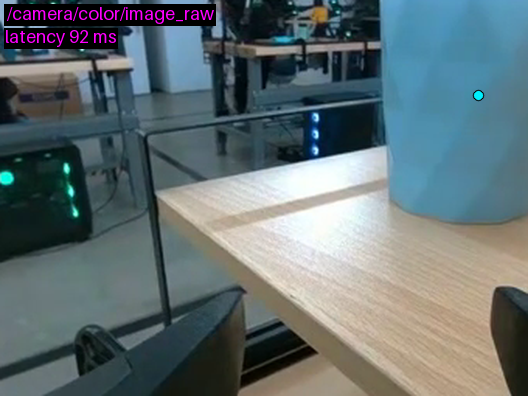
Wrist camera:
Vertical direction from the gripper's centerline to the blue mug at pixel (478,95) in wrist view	up
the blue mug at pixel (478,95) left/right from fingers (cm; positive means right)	5.4
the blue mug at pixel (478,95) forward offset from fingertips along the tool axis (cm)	11.4
